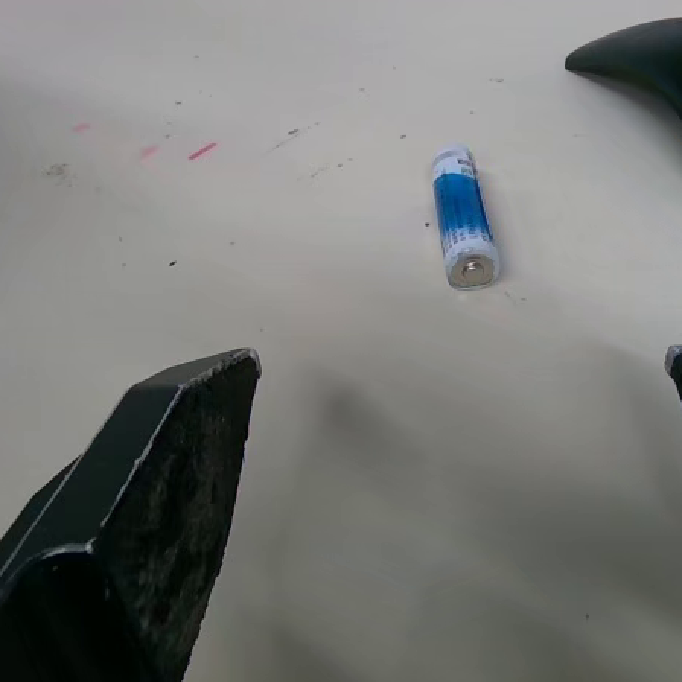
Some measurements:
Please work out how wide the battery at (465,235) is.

0.5 inches.

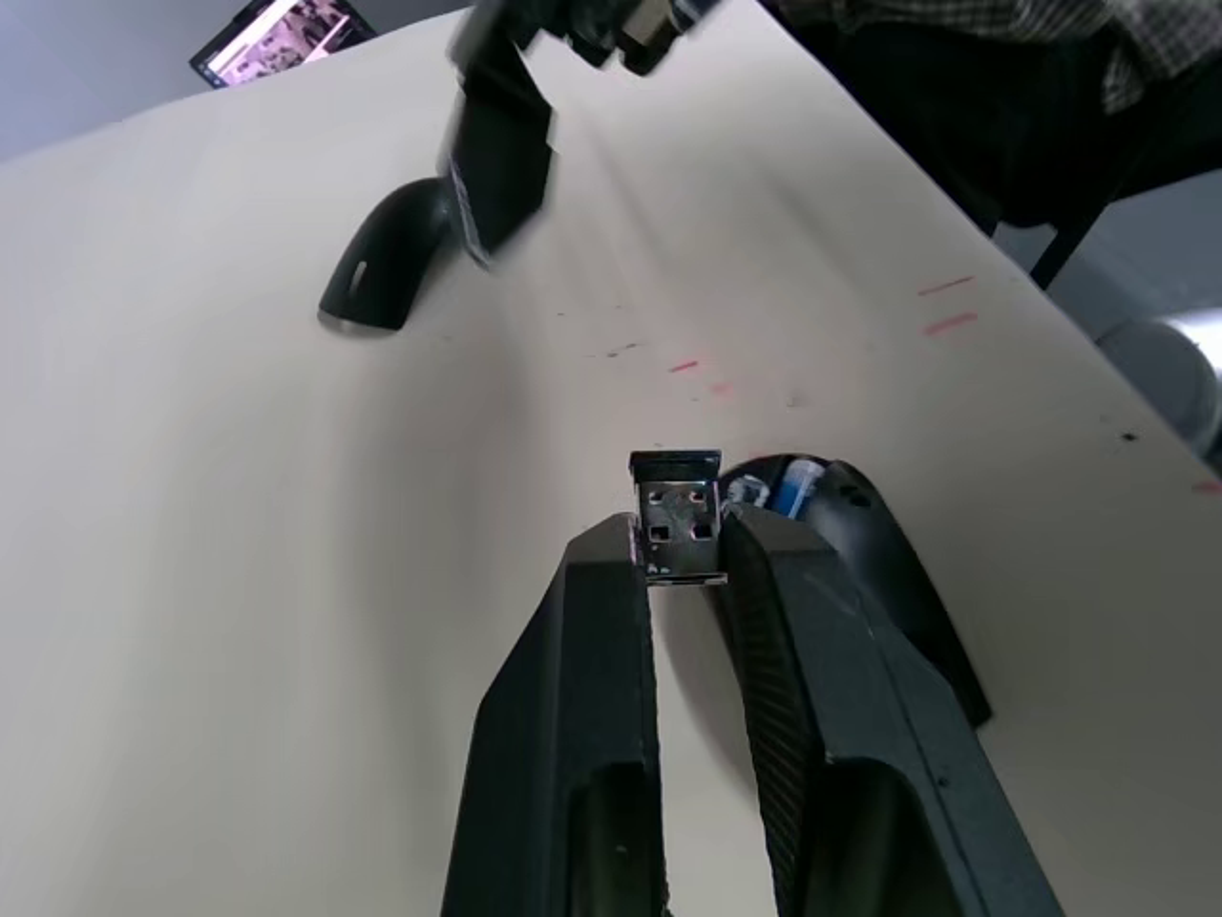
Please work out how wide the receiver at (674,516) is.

0.4 inches.

